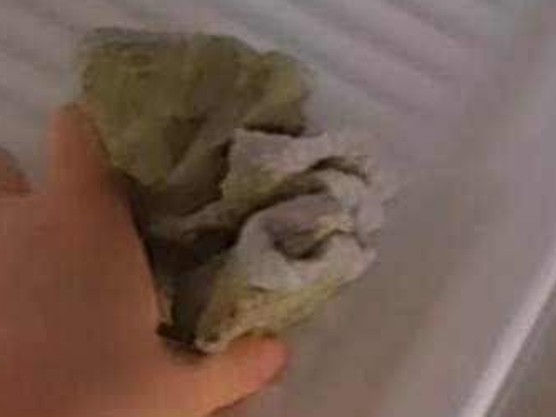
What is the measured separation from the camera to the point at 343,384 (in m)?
0.355

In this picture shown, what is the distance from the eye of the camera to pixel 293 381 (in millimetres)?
356

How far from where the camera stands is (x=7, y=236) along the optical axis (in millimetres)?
307

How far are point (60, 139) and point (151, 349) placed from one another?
0.235 ft

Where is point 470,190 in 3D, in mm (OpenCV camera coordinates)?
(55, -5, 376)

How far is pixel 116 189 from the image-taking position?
32.3cm

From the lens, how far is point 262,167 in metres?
0.317

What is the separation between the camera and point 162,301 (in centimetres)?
32.2

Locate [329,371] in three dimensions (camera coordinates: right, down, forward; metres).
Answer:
(0.014, 0.044, 0.356)

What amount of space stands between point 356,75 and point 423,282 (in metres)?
0.068

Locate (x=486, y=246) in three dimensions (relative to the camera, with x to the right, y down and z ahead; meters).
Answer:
(0.059, 0.010, 0.368)

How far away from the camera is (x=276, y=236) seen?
31.4 cm

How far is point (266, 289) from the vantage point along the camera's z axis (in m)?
0.309

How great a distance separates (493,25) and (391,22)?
0.102ft

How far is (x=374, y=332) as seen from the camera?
0.359m

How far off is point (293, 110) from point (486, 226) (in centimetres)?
7.4
